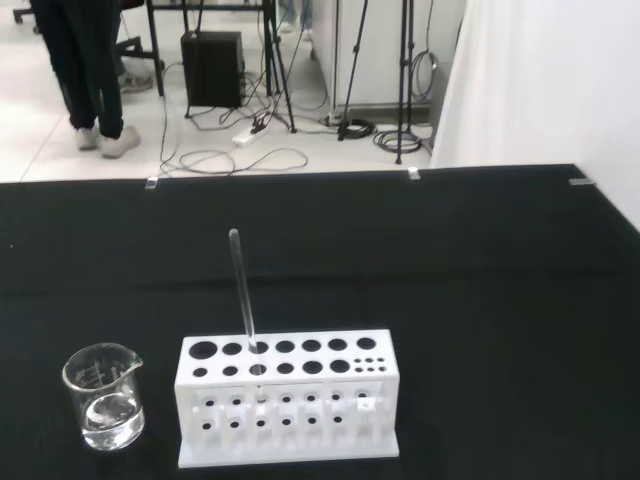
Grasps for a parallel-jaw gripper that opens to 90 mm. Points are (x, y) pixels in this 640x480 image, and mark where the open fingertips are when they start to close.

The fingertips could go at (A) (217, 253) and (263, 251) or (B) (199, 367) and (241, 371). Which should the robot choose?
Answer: A

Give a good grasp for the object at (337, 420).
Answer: [[210, 269], [267, 260]]

